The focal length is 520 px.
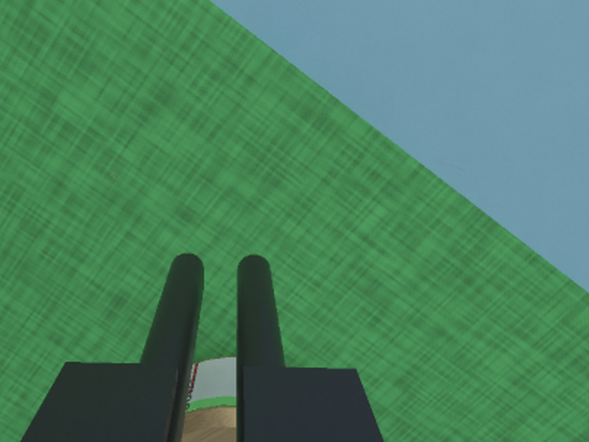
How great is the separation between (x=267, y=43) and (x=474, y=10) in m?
0.06

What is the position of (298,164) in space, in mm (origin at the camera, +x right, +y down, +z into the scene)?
(1, -19, 174)

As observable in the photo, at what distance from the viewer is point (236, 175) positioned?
0.17 meters

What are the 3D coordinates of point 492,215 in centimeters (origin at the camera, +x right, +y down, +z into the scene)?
(6.6, -0.2, 18.6)

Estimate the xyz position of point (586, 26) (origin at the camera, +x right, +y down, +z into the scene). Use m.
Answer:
(0.087, -0.059, 0.164)

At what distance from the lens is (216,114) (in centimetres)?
16.6

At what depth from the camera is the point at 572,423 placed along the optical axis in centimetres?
21.7

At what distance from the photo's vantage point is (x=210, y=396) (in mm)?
176

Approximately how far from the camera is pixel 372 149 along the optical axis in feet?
0.57

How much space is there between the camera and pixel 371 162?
175mm

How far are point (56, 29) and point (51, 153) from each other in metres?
0.04

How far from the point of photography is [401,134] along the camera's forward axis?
17.4 centimetres

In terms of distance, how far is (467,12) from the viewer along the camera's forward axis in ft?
0.53

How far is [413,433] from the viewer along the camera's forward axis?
8.52 inches
